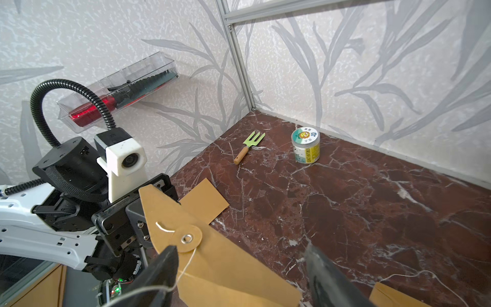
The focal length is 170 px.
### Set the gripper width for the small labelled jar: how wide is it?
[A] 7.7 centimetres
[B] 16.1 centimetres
[A]

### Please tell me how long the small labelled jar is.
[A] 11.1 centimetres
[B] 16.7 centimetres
[A]

